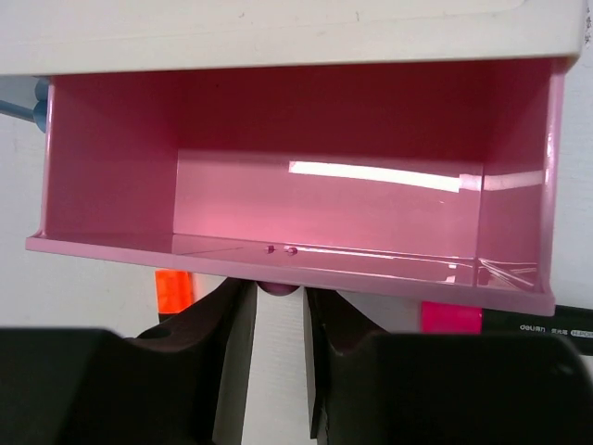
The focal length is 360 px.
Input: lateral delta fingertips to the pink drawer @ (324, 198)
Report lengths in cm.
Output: right: 1.8 centimeters
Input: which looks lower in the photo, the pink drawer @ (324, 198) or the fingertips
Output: the fingertips
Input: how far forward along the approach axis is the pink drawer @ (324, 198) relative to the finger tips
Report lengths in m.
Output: approximately 0.030 meters
